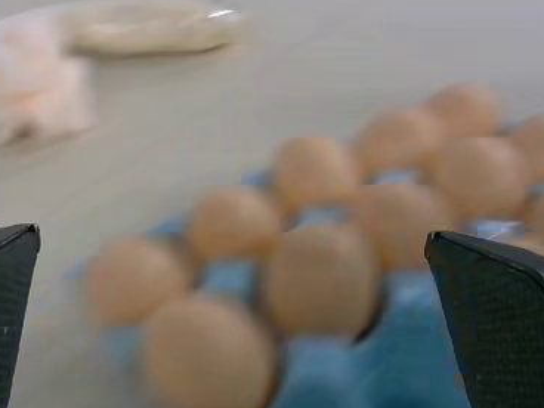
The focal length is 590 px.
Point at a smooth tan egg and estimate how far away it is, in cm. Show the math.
Pixel: (136, 274)
Edges: (90, 302), (179, 250)
Span in pixels = √((179 − 90)² + (302 − 250)²) = 103 px
True span ≈ 3.7 cm
Distance from the camera = focal length × true span / span in pixels = 590 × 3.7 / 103 = 21.2 cm
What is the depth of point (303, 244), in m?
0.198
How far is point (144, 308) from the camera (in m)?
0.200
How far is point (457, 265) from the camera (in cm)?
9.4
